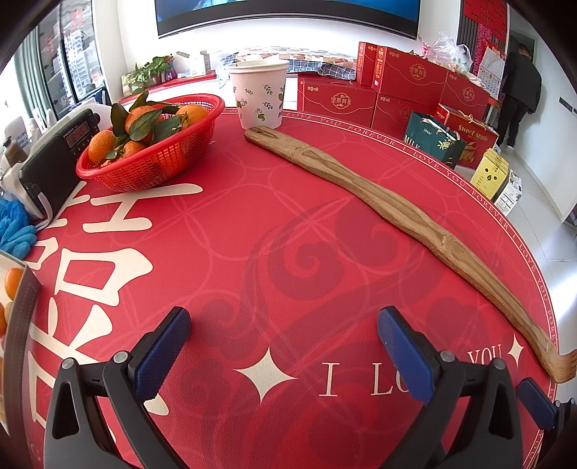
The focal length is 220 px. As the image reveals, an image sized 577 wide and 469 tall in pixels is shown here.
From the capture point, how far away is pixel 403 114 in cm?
95.7

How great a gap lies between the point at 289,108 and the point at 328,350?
146.0 cm

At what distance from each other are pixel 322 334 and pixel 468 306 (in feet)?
0.363

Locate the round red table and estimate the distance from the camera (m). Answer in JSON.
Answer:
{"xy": [288, 224], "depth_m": 0.153}

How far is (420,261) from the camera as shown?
0.440 ft

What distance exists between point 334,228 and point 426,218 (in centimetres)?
7.8

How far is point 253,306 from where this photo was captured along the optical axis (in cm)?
11.8

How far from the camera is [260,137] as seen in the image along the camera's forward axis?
0.699 feet

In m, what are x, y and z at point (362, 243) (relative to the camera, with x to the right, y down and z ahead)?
(0.054, -0.002, 0.143)

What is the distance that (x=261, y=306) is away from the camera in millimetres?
119

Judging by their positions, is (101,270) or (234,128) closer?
(101,270)

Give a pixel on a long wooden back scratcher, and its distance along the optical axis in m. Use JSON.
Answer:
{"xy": [379, 201], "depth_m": 0.156}

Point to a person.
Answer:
[519,94]

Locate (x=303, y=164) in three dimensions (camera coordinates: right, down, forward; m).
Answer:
(0.018, -0.072, 0.184)

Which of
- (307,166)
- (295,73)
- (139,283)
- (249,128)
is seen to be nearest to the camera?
(139,283)

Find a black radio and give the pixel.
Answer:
(54, 158)

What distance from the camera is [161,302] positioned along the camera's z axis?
118mm

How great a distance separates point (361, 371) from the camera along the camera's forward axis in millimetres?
96

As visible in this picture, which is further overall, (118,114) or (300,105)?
(300,105)

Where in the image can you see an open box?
[18, 307]

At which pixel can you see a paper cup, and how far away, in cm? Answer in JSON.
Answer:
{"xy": [259, 94], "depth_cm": 19.7}

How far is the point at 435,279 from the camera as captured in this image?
125 mm

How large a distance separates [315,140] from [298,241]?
0.144 metres
